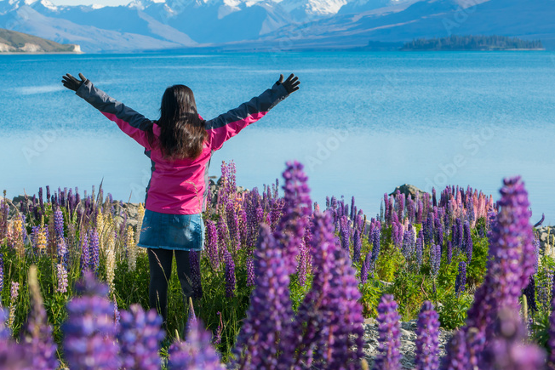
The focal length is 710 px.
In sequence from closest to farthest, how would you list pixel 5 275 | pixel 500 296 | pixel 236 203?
pixel 500 296 → pixel 5 275 → pixel 236 203

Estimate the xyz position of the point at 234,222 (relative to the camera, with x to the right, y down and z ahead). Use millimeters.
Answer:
(-572, 494, 9472)

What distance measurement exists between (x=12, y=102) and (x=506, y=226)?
67.6 m

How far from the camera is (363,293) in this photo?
8358 millimetres

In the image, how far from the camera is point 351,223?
38.7ft

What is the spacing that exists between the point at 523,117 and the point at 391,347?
48.3m

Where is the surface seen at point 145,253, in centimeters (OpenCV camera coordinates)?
(-181, 94, 980)

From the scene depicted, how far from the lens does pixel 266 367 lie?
10.5 ft

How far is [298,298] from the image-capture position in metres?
7.46

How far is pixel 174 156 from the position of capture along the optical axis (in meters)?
7.59

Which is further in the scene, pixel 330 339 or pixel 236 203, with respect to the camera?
pixel 236 203

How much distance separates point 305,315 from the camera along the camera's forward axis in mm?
3439

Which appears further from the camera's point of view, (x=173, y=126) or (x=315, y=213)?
(x=173, y=126)

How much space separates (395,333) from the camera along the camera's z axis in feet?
10.9

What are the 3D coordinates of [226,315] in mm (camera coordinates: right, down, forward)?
(-585, 1479, 8139)

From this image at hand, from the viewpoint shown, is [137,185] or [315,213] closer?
[315,213]

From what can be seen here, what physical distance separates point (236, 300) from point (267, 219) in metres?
1.21

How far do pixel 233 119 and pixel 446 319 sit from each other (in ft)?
11.3

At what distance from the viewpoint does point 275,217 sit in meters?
9.08

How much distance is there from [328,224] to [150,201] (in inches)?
188

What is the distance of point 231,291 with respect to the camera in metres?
8.26

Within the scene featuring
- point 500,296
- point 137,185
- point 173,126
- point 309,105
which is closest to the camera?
point 500,296

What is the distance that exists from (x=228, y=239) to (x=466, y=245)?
12.1ft
